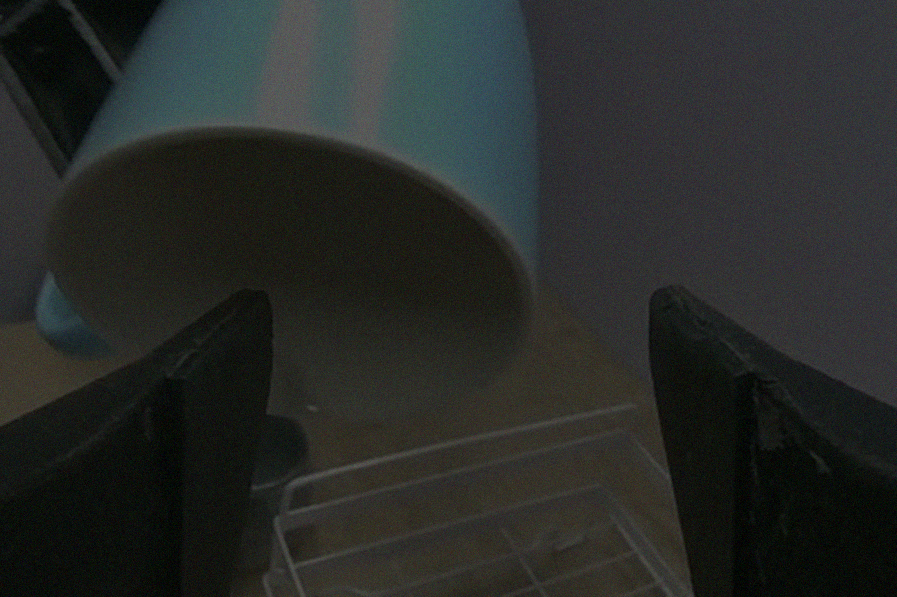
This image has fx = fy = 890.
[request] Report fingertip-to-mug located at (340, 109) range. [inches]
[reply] 1.6
